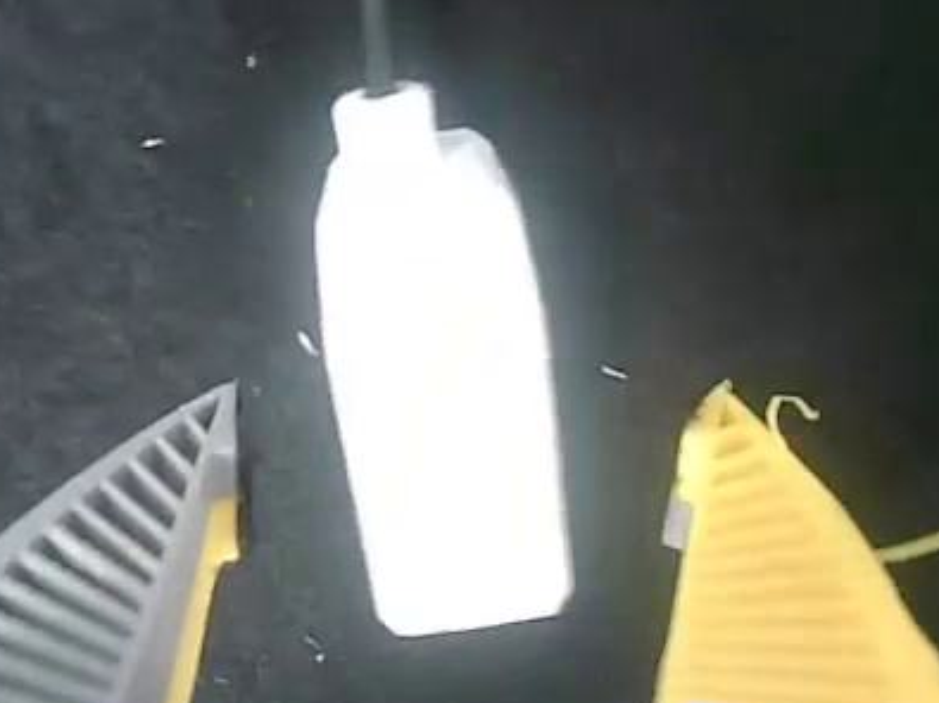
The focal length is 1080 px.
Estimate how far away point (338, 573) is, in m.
0.150
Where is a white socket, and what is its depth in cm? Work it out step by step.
Pixel: (438, 402)
Opposite edges: (391, 94), (485, 627)
Apparent size = sqrt((485 - 391)^2 + (627 - 94)^2) = 541 px
Physical size ≈ 6.3 cm
Distance from the camera = focal length * physical size / apparent size = 1080 * 6.3 / 541 = 12.6 cm
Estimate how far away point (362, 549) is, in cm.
14.9
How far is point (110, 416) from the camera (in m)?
0.141
